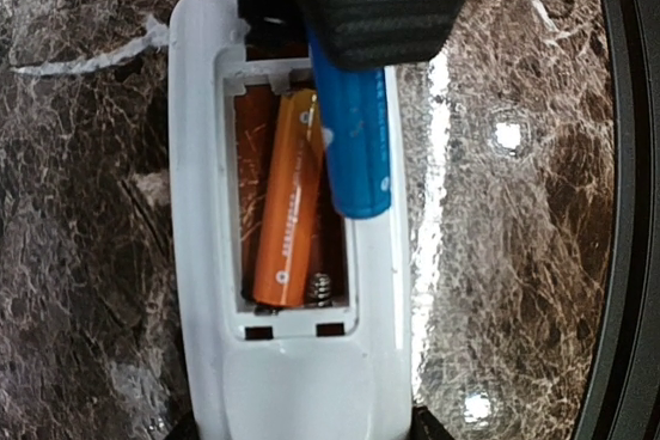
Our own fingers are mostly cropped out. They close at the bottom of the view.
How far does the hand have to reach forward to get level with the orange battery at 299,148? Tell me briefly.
Something like 12 millimeters.
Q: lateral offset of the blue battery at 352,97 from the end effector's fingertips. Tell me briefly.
Just about 5 millimeters to the right.
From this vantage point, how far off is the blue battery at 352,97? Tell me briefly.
Depth: 53 millimeters.
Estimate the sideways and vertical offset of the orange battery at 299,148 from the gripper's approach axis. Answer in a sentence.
Move 2 millimeters to the left and 67 millimeters up.
